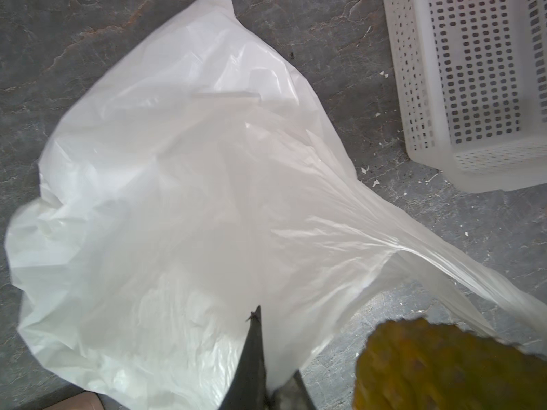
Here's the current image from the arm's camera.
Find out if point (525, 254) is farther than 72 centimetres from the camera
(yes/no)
No
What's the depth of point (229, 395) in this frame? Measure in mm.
64 millimetres
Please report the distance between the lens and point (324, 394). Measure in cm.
34.4 centimetres
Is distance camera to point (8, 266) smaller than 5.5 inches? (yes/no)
No
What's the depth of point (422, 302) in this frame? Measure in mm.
350 millimetres
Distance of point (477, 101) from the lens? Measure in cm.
32.8 centimetres
